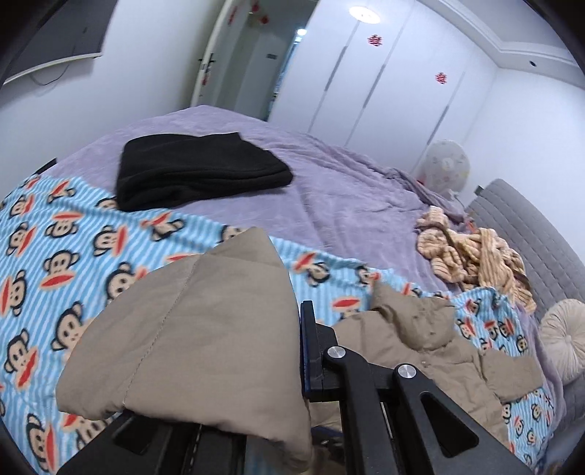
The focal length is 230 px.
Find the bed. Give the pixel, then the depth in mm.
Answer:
(347, 190), 794 mm

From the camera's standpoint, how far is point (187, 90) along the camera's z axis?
152.9cm

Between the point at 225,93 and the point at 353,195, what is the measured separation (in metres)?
3.22

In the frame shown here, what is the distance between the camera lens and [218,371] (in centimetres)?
6.2

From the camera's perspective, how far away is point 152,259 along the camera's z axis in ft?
0.94

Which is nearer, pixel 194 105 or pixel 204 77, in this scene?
pixel 204 77

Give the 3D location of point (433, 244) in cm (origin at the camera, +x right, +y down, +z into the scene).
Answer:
(47.1, -1.6, 66.0)

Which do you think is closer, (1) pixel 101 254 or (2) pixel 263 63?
(1) pixel 101 254

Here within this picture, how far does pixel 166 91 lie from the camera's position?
1.29m

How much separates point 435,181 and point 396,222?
1.40 m

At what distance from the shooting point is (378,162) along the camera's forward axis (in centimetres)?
201.3

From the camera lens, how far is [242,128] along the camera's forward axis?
973mm

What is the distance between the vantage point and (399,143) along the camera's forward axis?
6.033 ft

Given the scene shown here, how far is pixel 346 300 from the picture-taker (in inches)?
15.28

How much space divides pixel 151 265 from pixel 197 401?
0.29 meters

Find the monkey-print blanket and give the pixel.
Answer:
[73,256]

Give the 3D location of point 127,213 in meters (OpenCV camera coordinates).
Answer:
(-0.301, -0.064, 0.319)

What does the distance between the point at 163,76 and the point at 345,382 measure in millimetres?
2052

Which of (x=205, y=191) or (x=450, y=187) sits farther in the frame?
(x=450, y=187)
